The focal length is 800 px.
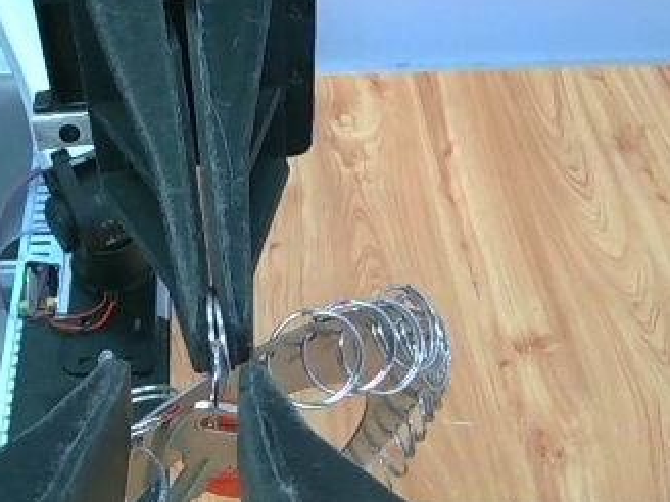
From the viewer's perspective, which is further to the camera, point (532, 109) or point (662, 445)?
point (532, 109)

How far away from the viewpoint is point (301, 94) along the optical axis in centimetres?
21.8

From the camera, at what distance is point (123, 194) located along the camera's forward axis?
0.672 feet

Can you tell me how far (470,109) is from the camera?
2.659 feet

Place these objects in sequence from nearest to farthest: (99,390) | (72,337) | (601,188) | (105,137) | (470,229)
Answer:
(99,390)
(105,137)
(72,337)
(470,229)
(601,188)

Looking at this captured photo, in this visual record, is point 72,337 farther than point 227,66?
Yes

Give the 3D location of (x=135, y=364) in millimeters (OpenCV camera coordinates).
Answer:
(-153, 87, 593)

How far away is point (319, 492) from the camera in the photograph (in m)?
0.086

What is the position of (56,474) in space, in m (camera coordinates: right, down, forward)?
(-0.032, 0.026, 0.087)

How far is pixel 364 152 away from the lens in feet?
2.501

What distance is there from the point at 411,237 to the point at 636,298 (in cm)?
18.7

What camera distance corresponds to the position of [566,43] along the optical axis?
915 mm

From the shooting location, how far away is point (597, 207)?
2.452ft

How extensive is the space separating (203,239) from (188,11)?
0.050 m

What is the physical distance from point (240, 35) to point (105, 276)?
466 mm

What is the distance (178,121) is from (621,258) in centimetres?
61.4

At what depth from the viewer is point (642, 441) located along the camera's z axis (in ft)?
1.997

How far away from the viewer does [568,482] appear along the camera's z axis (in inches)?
22.93

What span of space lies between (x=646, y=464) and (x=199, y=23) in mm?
538

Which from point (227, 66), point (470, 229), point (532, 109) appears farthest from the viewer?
point (532, 109)

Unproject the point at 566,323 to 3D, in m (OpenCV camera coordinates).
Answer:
(0.182, 0.059, 0.667)

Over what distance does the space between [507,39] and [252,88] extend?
0.785m

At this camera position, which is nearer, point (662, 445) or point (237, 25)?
point (237, 25)
